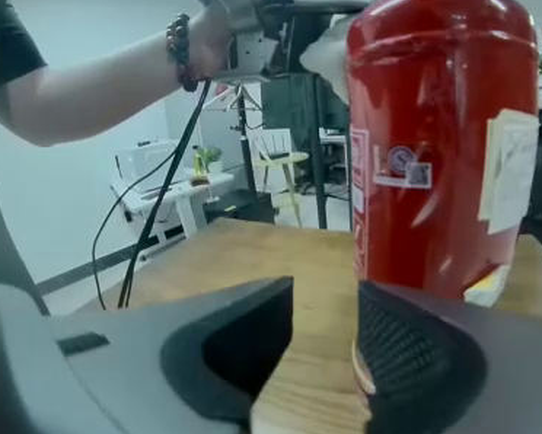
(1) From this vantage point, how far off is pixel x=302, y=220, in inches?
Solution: 90.5 inches.
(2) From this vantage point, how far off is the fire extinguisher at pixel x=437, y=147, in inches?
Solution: 2.9 inches.
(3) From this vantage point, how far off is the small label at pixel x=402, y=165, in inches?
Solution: 3.5 inches.
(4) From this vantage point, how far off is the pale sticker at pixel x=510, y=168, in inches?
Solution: 2.4 inches.
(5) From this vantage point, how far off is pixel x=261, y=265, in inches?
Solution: 21.3 inches.
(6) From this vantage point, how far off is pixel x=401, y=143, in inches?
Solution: 3.4 inches.
